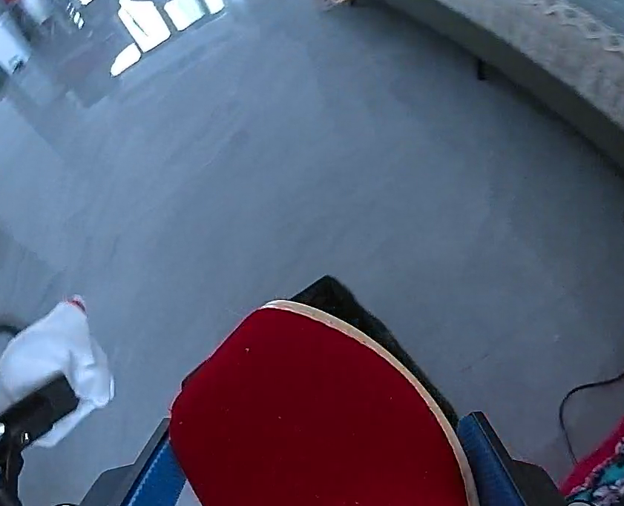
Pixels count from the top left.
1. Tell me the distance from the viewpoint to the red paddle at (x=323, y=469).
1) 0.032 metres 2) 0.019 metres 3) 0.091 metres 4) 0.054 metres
3
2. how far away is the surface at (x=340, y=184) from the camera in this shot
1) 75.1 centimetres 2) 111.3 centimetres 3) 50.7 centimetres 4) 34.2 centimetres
2
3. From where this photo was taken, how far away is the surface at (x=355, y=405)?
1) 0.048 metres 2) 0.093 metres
2
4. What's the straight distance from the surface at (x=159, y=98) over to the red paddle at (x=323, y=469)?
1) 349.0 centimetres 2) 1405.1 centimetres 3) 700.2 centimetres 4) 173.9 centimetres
4
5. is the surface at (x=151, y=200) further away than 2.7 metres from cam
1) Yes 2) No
2
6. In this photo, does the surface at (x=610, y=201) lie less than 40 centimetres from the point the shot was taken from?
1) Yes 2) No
2
